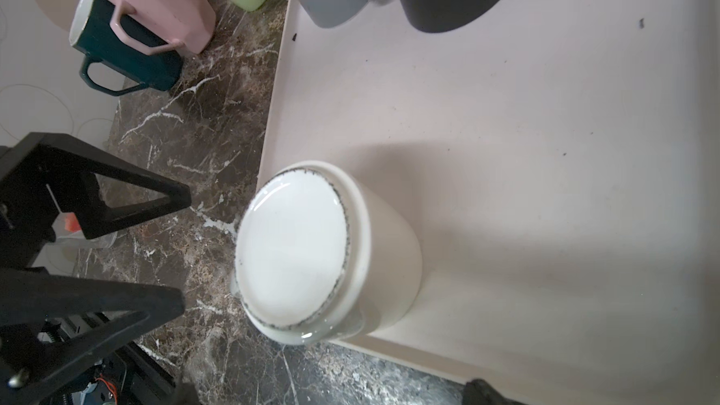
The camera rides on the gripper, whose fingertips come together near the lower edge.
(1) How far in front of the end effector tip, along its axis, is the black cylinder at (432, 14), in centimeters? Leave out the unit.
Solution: 16.2
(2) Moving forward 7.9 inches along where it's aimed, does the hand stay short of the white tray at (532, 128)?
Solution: No
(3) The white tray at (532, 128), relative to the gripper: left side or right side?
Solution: right
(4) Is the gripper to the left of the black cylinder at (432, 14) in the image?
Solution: Yes
